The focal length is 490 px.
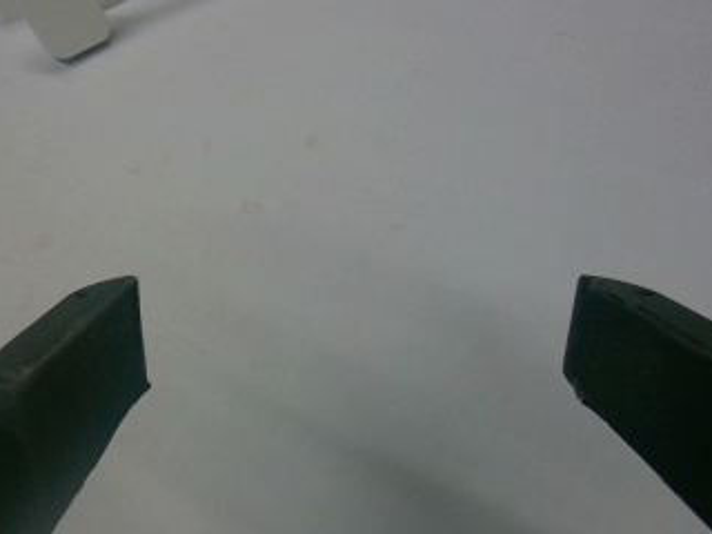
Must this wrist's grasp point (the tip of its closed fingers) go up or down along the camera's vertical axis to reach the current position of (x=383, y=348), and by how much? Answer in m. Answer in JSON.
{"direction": "down", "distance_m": 0.021}

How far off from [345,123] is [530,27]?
0.110 meters

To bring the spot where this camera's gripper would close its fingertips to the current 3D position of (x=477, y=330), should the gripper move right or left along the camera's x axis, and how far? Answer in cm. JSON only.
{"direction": "right", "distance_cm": 4.2}

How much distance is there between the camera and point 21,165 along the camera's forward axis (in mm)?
212

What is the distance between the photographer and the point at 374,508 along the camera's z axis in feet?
0.451

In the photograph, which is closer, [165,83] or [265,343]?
[265,343]

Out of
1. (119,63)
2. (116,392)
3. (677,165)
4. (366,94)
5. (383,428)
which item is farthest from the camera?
(119,63)

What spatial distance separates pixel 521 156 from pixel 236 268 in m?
0.124

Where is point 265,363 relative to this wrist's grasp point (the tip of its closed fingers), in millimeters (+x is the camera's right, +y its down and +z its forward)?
(-28, 26, 48)

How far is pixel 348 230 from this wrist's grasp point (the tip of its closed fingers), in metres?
0.078

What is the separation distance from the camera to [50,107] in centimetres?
23.3

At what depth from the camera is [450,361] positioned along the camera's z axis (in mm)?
160

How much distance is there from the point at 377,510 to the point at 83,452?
0.091m

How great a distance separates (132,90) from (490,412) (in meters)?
0.223

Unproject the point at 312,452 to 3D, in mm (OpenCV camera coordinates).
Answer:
(-13, 56, 145)

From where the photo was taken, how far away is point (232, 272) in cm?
17.9

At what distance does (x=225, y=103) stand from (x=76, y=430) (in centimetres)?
19.3

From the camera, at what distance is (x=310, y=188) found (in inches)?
7.86

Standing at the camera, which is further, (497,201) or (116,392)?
(497,201)

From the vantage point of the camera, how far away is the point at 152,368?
159 mm

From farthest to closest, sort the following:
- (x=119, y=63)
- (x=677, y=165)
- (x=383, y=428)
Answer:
(x=119, y=63)
(x=677, y=165)
(x=383, y=428)

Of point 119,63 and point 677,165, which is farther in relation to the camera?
point 119,63

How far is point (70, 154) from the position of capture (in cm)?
21.5

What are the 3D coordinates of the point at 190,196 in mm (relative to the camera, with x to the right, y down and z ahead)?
(-70, -30, 199)

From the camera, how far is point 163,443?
14.7cm

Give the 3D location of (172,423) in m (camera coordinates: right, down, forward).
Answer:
(-0.059, 0.050, 0.150)

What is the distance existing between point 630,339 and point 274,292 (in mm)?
117
